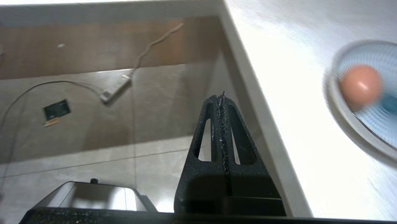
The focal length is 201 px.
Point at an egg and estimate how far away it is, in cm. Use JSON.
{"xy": [359, 86], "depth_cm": 25.1}
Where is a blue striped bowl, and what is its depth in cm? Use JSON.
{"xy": [376, 125], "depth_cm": 24.1}
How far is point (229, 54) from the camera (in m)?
0.421
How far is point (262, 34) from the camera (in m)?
0.316
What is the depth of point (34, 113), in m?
1.113
